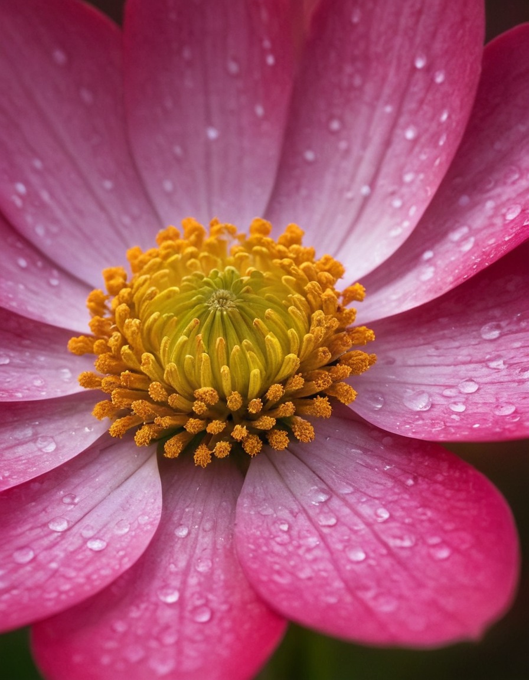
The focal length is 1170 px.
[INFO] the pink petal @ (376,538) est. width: 0.8 inches.
